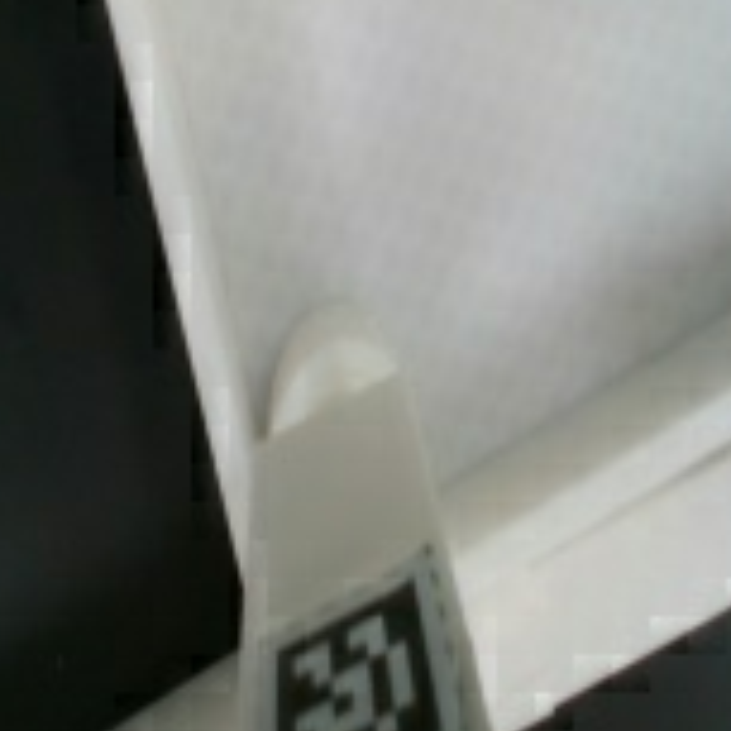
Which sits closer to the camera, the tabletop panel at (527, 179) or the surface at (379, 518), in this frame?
surface at (379, 518)
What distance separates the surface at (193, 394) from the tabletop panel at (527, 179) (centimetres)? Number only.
8.7
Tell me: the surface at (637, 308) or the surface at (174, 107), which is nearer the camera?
surface at (174, 107)
